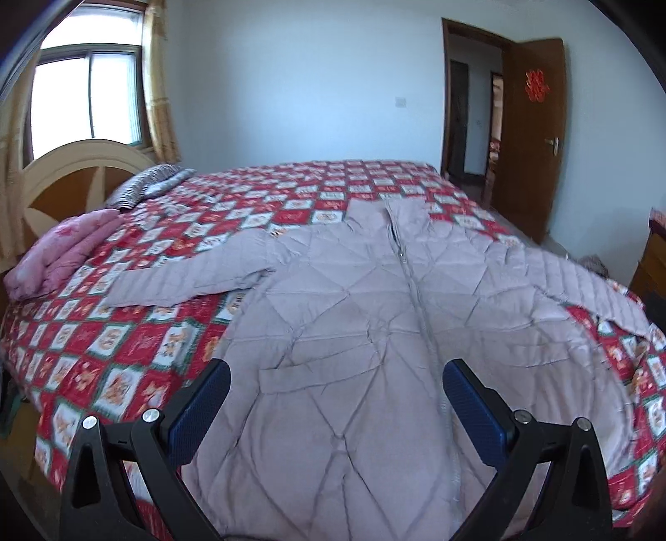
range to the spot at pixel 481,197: 286 centimeters
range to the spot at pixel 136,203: 101 centimeters
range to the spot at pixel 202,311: 36 centimeters
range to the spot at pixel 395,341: 28 centimeters
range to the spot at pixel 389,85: 173 centimeters
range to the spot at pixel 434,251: 46 centimeters
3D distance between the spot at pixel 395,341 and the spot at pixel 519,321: 19 centimeters
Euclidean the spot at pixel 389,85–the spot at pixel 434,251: 216 centimeters
